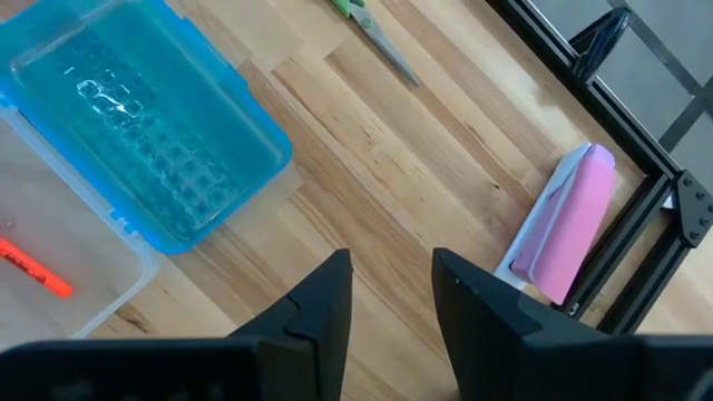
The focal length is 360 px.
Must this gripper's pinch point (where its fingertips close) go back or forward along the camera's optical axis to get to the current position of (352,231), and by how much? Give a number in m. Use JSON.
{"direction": "forward", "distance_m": 0.228}

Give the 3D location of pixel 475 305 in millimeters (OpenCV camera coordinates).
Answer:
(23, 22, 76)

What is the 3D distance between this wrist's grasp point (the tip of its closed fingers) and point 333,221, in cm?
22.9

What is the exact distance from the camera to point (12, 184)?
0.28 meters

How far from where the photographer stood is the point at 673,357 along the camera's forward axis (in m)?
0.04

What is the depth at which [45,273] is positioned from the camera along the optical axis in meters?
0.28

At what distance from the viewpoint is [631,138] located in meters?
0.40

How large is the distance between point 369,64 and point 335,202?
143 mm

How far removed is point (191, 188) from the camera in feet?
1.02

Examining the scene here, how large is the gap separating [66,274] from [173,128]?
14.3 centimetres

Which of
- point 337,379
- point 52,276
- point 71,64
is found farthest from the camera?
point 71,64

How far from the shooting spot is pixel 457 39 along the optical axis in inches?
15.10

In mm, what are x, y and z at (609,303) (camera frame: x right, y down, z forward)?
(264, 110, 385)

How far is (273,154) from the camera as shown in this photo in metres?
0.33

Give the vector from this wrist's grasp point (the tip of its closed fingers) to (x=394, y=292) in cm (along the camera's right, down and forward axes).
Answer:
(1.8, 6.7, 22.9)

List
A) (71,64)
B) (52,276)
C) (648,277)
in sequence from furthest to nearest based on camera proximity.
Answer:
(648,277), (71,64), (52,276)

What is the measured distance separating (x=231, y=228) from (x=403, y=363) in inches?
7.80

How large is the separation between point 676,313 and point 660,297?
0.089 ft

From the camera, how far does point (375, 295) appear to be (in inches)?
13.17

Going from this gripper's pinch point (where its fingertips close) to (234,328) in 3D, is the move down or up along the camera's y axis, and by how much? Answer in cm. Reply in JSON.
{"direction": "down", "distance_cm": 8.9}

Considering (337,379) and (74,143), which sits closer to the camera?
(337,379)

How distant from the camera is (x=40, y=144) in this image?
286 mm

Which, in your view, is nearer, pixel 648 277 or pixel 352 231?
pixel 352 231

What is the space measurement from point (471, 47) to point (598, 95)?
5.84 inches

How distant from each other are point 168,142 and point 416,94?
23.6 centimetres

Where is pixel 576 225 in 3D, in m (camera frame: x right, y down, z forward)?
(0.185, 0.021, 0.314)
